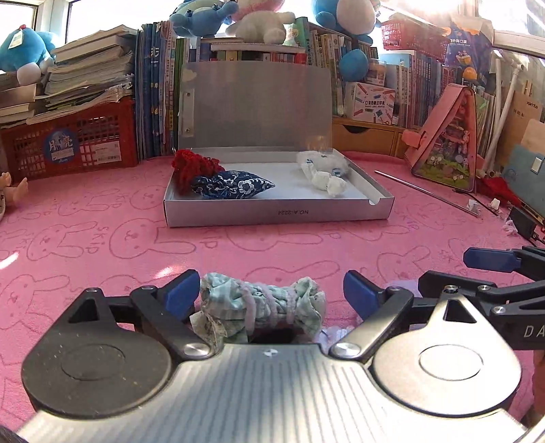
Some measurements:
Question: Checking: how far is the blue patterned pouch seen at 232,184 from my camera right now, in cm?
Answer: ~32.2 centimetres

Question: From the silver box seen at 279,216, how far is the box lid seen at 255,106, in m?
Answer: ~0.286 metres

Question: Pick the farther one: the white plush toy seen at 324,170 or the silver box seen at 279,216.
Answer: The white plush toy

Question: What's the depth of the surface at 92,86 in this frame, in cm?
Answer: ~33.2 centimetres

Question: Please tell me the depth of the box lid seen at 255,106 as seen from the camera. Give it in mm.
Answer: ~478 millimetres

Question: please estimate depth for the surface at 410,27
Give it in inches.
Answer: ~18.8 inches

